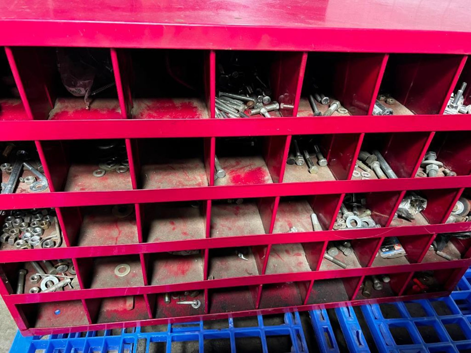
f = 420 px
depth at the storage compartment at pixel (88, 164) - 22.8 inches
camera range to the long threaded bolt at pixel (385, 165) - 24.6 inches
